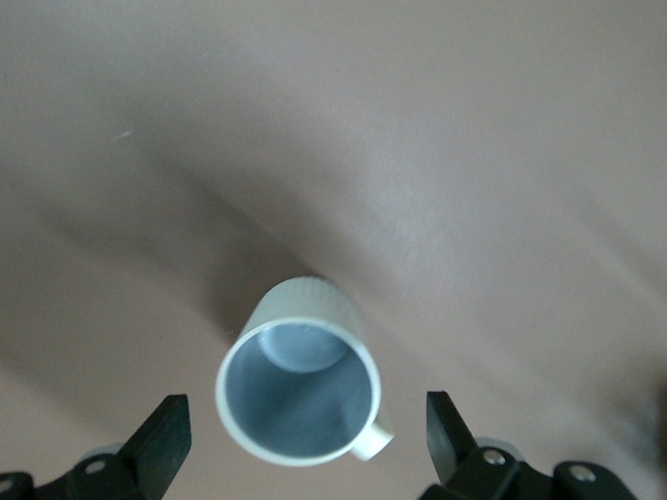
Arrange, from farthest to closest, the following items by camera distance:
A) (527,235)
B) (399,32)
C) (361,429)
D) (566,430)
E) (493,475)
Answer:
(566,430)
(527,235)
(399,32)
(361,429)
(493,475)

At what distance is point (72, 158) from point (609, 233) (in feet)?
1.222

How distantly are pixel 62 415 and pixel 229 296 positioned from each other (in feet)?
0.521

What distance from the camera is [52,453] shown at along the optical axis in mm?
304

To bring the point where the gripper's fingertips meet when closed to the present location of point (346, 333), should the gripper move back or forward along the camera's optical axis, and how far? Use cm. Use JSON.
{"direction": "forward", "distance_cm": 3.8}

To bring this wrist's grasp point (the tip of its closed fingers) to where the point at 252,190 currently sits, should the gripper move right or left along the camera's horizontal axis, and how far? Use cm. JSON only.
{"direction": "left", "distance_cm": 4.5}

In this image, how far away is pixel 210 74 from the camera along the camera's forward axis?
0.840 ft

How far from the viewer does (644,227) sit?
0.285 metres

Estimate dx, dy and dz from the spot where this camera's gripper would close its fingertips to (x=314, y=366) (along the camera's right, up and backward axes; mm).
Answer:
(-5, -23, -127)

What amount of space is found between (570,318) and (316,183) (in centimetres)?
21.1

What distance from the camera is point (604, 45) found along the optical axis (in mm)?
260

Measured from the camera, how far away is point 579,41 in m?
0.260

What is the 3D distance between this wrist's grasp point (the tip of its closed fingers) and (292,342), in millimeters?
126

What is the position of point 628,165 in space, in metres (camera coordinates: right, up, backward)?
(0.203, 0.060, -0.276)

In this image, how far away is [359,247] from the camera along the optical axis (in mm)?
281

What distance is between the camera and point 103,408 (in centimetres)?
29.9

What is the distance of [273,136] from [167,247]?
4.14 inches

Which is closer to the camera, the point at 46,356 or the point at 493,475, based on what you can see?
the point at 493,475

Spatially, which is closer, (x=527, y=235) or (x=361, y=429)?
(x=361, y=429)

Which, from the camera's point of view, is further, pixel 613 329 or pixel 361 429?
pixel 613 329

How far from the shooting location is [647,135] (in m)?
0.273

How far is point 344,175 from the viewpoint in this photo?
271 millimetres

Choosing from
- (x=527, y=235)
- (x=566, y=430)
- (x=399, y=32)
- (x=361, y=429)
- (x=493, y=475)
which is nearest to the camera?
(x=493, y=475)

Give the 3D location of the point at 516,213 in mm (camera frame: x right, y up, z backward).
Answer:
(126, 27, -280)

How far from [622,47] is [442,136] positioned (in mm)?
130

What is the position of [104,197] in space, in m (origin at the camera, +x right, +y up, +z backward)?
(-0.155, 0.036, -0.269)

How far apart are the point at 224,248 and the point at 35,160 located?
135 millimetres
